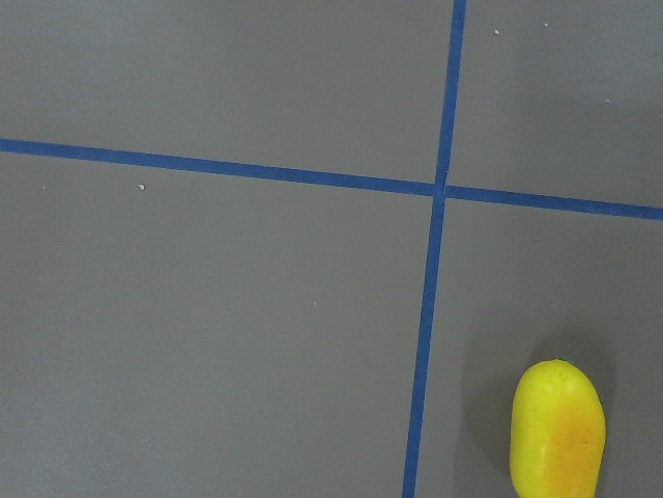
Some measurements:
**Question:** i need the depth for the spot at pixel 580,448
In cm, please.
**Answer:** Estimated at 33.2 cm.

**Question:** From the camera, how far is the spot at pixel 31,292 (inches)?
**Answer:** I'd say 14.6 in.

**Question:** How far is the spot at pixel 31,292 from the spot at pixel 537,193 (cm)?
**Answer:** About 39.9 cm.

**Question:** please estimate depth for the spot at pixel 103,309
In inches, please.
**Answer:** Roughly 14.6 in.

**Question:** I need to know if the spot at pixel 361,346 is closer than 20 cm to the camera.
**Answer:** No

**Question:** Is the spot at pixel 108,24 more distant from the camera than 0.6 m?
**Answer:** No

